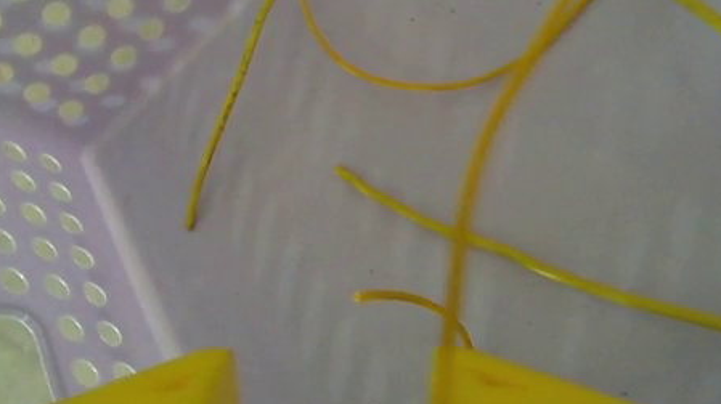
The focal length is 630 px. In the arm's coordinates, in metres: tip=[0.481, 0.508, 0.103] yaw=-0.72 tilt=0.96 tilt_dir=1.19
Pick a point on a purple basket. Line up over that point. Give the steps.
Purple basket: pixel (24, 29)
Spot straight below the gripper: (467, 400)
Error right in the picture ≈ -0.121 m
Error up in the picture ≈ 0.114 m
Picture right, in the arm's axes = (cos(yaw), sin(yaw)) = (cos(-0.72), sin(-0.72)) = (0.752, -0.659)
Picture up, in the arm's axes = (-sin(yaw), cos(yaw)) = (0.659, 0.752)
Move = error right * picture right + error up * picture up = -0.121 * (0.752, -0.659) + 0.114 * (0.659, 0.752) = (-0.016, 0.165) m
New position = tip + move = (0.481, 0.508) + (-0.016, 0.165) = (0.465, 0.673) m
Length of the move = sqrt((-0.016)^2 + 0.165^2) = 0.166 m
Lined up already (within 0.02 m)? 0.166 >= 0.02, so no
